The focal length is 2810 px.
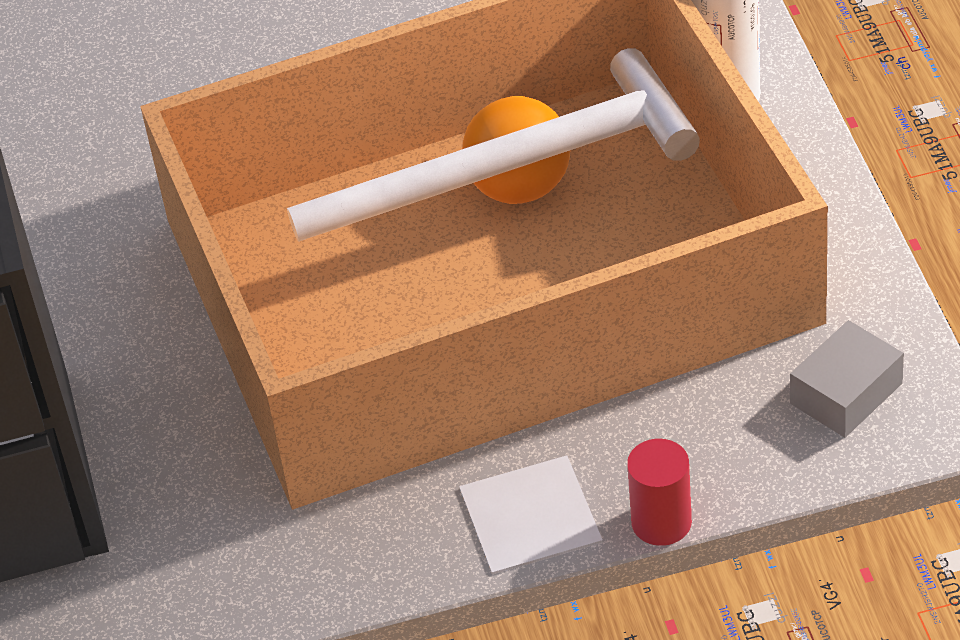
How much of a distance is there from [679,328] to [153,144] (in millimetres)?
403

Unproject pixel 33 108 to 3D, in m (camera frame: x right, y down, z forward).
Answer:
(-0.350, -0.166, 2.204)

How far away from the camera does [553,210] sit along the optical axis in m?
2.079

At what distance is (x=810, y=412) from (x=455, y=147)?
1.223 ft

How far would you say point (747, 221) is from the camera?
6.216ft

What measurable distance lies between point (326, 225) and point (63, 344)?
21.6 cm

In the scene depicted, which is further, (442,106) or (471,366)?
(442,106)

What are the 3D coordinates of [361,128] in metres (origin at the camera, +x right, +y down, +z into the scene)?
(-0.088, -0.143, 2.099)

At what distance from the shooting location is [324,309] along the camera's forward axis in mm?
2033

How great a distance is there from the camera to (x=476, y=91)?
2.116 meters

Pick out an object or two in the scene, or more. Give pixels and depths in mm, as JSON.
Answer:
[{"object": "block", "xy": [846, 378], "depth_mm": 1910}, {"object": "tile", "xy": [530, 514], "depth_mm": 1893}]

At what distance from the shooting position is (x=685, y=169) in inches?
82.52

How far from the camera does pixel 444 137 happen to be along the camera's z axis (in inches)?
84.15

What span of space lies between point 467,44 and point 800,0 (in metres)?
1.297

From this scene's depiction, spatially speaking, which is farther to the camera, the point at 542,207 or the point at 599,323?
the point at 542,207

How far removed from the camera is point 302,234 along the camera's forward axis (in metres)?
1.985

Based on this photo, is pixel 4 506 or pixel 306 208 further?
pixel 306 208

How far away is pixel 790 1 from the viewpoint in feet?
10.843
